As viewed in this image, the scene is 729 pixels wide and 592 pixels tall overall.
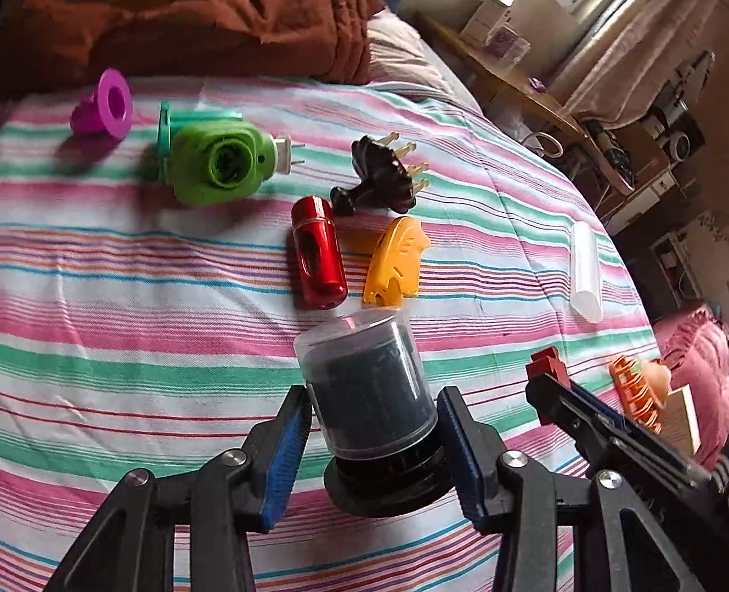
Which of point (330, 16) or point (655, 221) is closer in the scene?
point (330, 16)

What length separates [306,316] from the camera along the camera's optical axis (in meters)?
0.187

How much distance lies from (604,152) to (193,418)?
5.642 feet

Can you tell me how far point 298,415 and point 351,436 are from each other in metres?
0.018

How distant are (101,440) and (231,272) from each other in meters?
0.115

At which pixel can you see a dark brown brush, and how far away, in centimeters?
(376, 176), 22.0 centimeters

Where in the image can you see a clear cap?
(365, 381)

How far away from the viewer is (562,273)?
12.69 inches

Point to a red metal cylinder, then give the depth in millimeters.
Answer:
(318, 261), 184 millimeters

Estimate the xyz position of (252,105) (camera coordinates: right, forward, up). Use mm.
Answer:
(-100, 255, 170)

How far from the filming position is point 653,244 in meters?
1.676

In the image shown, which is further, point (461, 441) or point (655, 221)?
point (655, 221)

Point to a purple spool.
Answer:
(104,110)

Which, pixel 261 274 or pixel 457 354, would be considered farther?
pixel 457 354

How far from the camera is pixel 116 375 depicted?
125 mm

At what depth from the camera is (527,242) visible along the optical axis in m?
0.333

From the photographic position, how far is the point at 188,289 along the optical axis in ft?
0.535

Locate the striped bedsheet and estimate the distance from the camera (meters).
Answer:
[107, 305], 0.138 meters

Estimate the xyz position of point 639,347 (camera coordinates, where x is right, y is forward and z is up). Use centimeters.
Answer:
(39.4, 36.2, -7.1)

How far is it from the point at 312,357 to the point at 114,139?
235 millimetres

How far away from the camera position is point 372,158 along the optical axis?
0.213 m

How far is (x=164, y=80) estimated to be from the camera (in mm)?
230
